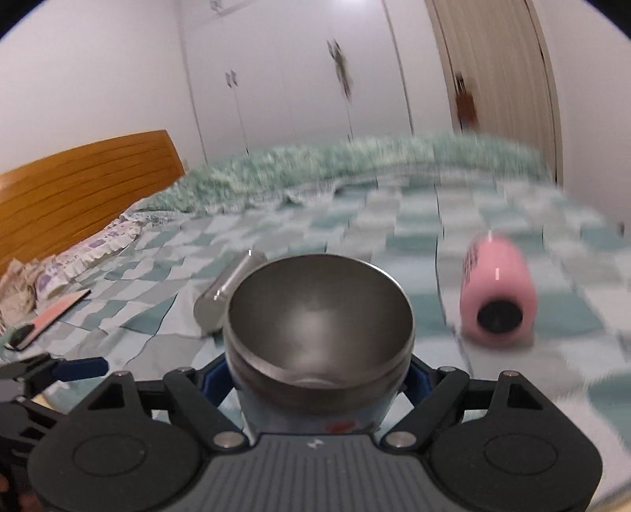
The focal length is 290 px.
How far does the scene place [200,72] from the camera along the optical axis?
6.104 ft

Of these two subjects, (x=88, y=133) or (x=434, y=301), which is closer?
(x=434, y=301)

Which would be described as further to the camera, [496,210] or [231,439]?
[496,210]

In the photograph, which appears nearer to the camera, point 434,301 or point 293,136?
point 434,301

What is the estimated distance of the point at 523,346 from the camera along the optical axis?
0.226 m

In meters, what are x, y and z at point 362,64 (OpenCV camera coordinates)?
(0.306, -1.529, 1.611)

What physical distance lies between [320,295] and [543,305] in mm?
295

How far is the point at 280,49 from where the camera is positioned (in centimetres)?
166.0

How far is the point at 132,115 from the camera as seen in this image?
57.49 inches

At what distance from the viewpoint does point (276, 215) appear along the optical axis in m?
0.832

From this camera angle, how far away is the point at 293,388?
3.43 inches

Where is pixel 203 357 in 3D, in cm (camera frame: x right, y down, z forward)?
(-13.0, 8.4, 30.8)

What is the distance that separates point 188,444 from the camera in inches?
2.06

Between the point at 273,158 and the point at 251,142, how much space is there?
116.5cm

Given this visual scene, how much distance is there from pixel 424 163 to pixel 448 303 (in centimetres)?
68.0

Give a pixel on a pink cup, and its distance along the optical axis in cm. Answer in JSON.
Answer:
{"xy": [499, 291], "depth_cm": 22.0}

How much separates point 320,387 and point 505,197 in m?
0.748

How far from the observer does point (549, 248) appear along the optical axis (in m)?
0.365
